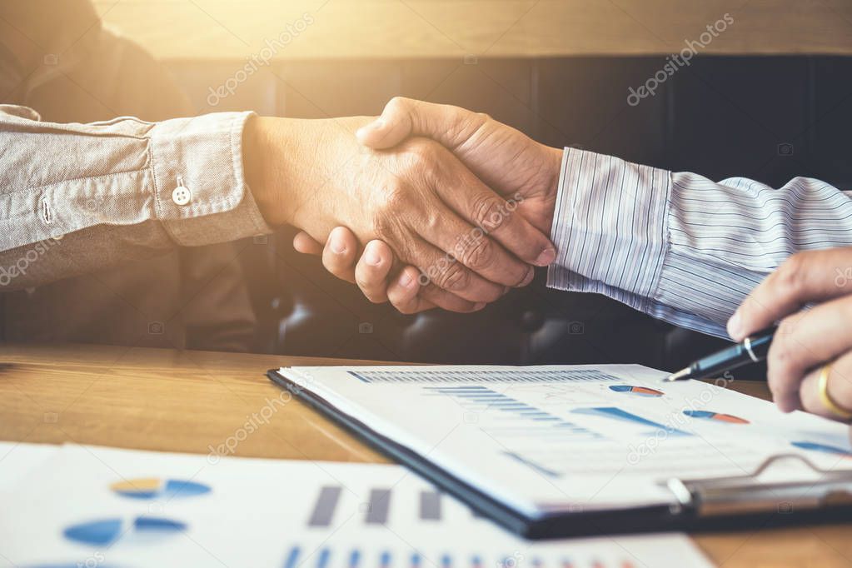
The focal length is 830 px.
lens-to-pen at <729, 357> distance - 431 millimetres.
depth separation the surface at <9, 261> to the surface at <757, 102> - 219 millimetres.
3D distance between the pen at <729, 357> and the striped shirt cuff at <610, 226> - 190 millimetres.
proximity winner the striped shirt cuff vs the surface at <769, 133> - The striped shirt cuff.
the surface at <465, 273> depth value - 641 millimetres.
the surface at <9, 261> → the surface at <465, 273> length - 334 millimetres.
